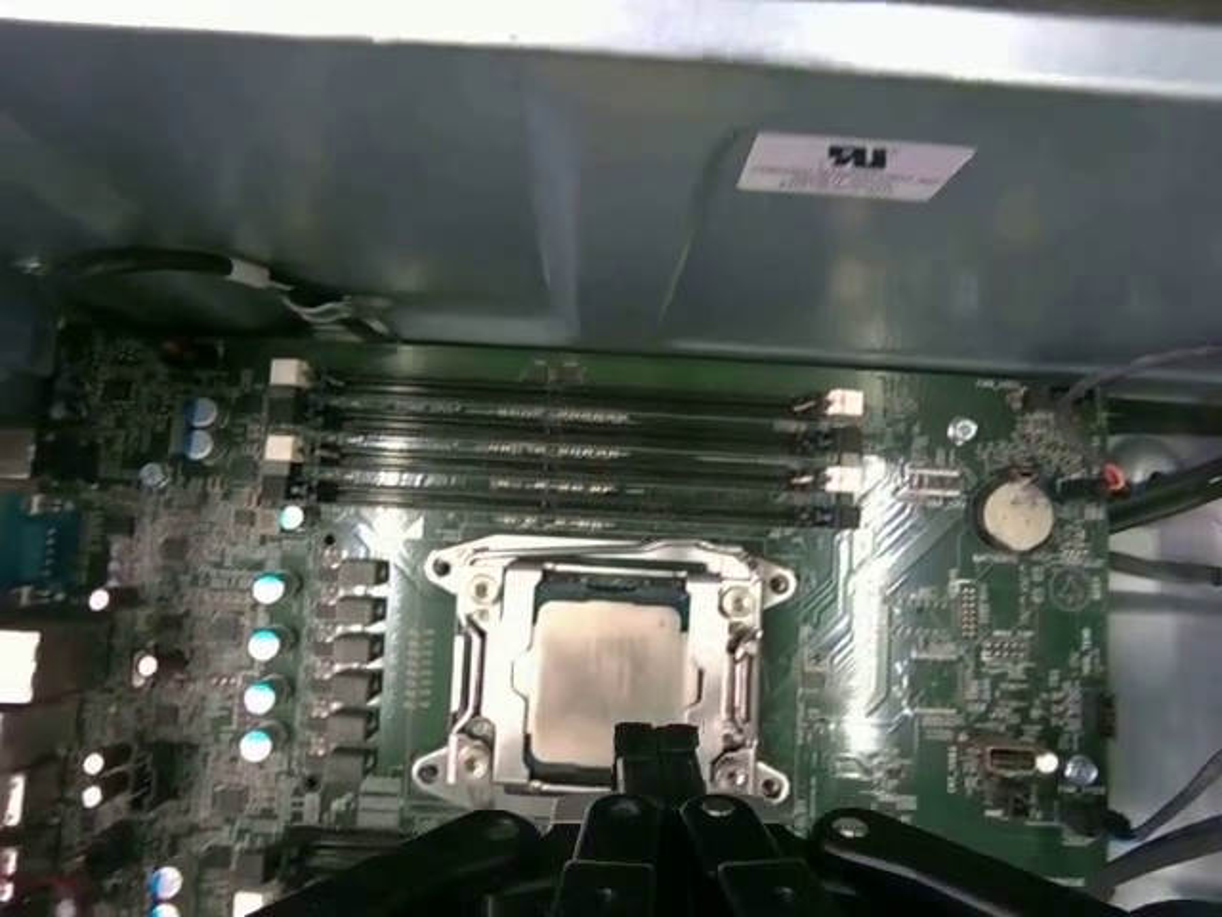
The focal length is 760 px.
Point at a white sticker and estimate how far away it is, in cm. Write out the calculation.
Pixel: (787, 163)
Opposite edges: (747, 160), (952, 174)
Size in pixels = sqrt((952 - 747)^2 + (174 - 160)^2) = 205 px
True size: about 3.0 cm
Distance = focal length * true size / size in pixels = 760 * 3.0 / 205 = 11.1 cm
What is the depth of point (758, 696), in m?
0.208
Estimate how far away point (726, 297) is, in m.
0.171
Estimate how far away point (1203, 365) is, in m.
0.204
